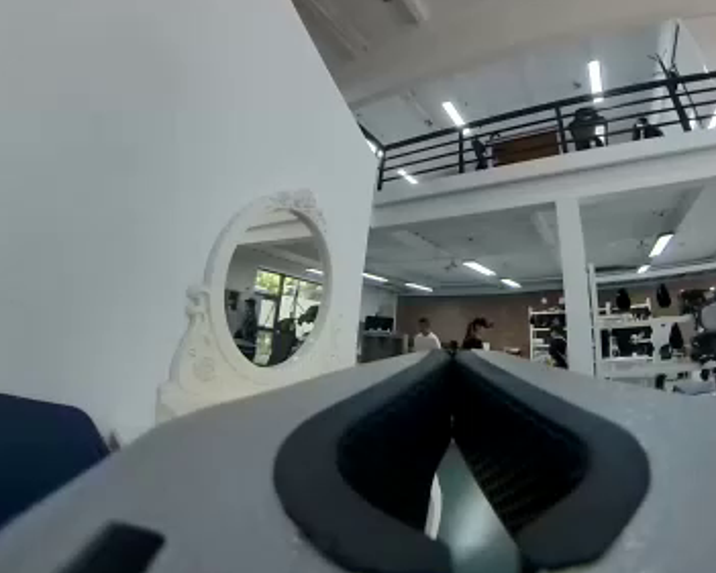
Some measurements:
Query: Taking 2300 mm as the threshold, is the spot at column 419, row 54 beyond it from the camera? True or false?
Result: True
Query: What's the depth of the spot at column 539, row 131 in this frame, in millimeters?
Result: 2791 mm
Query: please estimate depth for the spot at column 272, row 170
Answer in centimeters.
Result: 113.5 cm
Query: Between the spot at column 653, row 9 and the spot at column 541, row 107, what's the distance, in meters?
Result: 2.300 m
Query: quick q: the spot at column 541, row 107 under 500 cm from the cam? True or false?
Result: True
